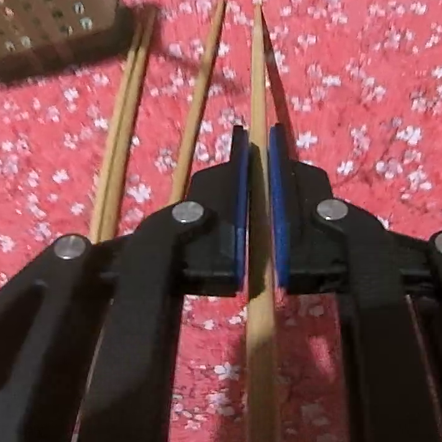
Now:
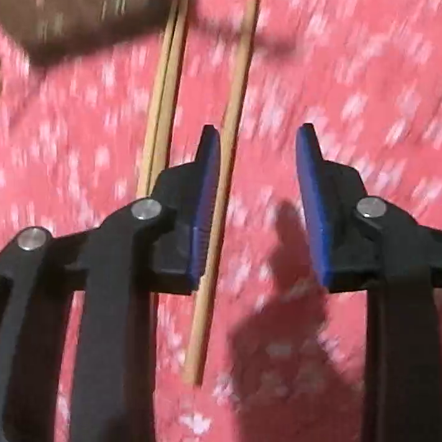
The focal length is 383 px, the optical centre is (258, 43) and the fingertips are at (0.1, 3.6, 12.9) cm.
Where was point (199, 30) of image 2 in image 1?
[161, 55]
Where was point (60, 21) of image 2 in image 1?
[26, 40]
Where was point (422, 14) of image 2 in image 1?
[382, 49]
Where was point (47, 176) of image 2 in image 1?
[7, 190]
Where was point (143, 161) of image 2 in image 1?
[100, 181]
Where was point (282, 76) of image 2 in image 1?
[240, 105]
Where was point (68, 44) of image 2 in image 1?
[32, 63]
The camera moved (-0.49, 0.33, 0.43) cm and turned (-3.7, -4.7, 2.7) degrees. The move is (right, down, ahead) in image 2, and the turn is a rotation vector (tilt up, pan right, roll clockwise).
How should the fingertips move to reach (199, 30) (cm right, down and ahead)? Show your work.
In image 1: (161, 55)
Lens distortion: small
Corrected for the turn = (161, 55) rotated by (3.7, 4.7, -2.7) degrees = (194, 34)
Parallax in x = 194 - 199 = -5 px, too small to triangulate
Depth by eye ≈ 26.1 cm
Right of the camera = (x - centre x) · depth / focal length = (199 - 258) · 26.1 / 383 = -4.0 cm
Down from the camera = (y - centre y) · depth / focal length = (30 - 43) · 26.1 / 383 = -0.9 cm
From the fingertips = (right, down, depth) - fingertips = (-4.0, -0.9, 26.1) - (0.1, 3.6, 12.9) = (-4.1, -4.5, 13.2) cm
Would the fingertips close on that exact spot? no
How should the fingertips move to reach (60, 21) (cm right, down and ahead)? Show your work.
In image 1: (26, 40)
Lens distortion: too large to triangulate
Depth by eye ≈ 25.5 cm
Right of the camera ≈ -14.6 cm
Down from the camera ≈ -1.6 cm
From the fingertips = (right, down, depth) - fingertips = (-14.6, -1.6, 25.5) - (0.1, 3.6, 12.9) = (-14.7, -5.2, 12.6) cm
Would the fingertips close on that exact spot? no
